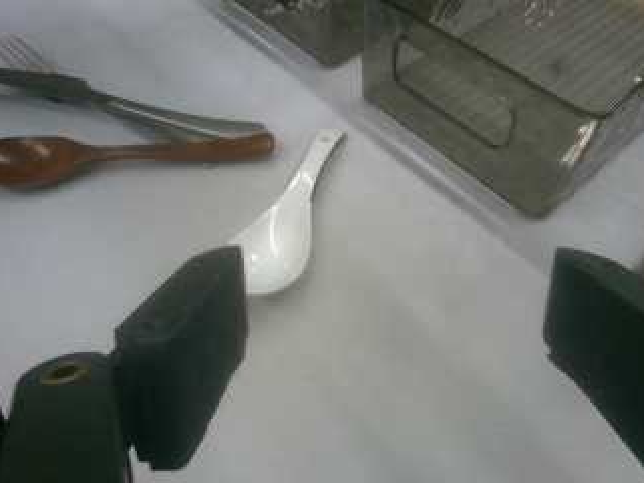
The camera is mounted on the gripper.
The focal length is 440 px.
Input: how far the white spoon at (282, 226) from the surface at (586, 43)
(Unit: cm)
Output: 27.9 centimeters
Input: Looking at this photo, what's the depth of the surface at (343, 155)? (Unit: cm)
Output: 27.5 centimeters
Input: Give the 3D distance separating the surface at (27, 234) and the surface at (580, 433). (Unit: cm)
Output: 30.1 centimeters
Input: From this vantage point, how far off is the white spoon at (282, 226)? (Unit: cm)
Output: 23.5 centimeters
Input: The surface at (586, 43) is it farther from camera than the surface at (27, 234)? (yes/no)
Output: yes
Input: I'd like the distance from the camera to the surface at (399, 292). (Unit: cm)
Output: 22.0 centimeters
